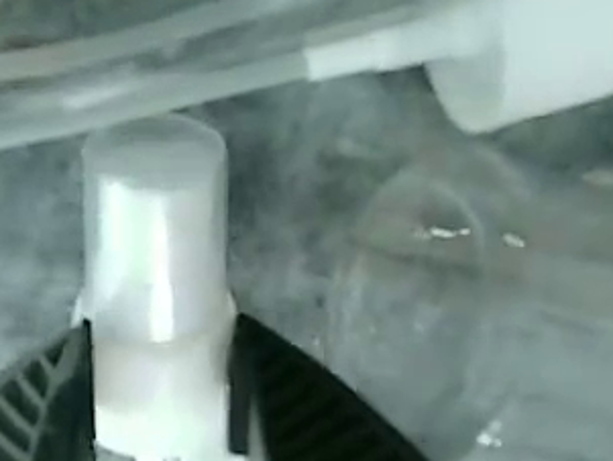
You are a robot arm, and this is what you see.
What's the distance between pixel (x=361, y=194) and pixel (x=575, y=262) (centimetres)? Digits only.

3.9

How far away from the viewer does pixel (x=64, y=141) sit (centimetres)? Digits only.

11.5

Quick one: depth of pixel (x=155, y=190) (centimetres)? Digits only.

10.8

Let me know the depth of pixel (x=361, y=194). [centimetres] Digits only.

13.2

